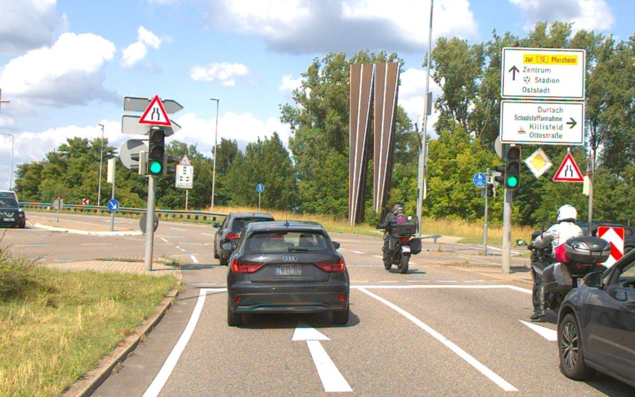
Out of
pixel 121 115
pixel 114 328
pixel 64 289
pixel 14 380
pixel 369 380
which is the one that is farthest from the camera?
pixel 121 115

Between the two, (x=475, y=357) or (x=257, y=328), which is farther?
(x=257, y=328)

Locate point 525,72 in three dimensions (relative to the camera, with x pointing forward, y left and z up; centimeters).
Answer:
(2278, -563, 326)

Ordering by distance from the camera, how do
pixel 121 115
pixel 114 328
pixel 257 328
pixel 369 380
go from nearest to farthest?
pixel 369 380 → pixel 114 328 → pixel 257 328 → pixel 121 115

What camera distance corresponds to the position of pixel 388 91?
63.3 meters

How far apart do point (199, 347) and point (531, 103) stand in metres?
15.3

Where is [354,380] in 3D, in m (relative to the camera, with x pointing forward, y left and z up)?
(7.88, -0.35, -1.63)

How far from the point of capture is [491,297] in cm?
1561

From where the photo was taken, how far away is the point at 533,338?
10662mm

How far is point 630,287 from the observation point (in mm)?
7249

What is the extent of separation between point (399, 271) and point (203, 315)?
9.76 meters

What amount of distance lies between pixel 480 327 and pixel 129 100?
12650 mm

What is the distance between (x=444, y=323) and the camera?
38.7ft

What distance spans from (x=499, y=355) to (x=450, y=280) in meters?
10.1

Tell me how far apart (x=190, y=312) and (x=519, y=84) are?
12.9m

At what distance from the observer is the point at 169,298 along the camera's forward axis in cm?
1461

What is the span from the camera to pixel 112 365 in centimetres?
826

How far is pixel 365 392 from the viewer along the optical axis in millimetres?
7375

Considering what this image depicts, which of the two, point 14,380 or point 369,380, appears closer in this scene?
point 14,380

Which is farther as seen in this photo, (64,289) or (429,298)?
(429,298)

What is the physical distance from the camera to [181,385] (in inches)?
299

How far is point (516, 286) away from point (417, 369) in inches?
393

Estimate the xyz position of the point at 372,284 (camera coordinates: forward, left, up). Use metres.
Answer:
(18.12, -1.20, -1.77)
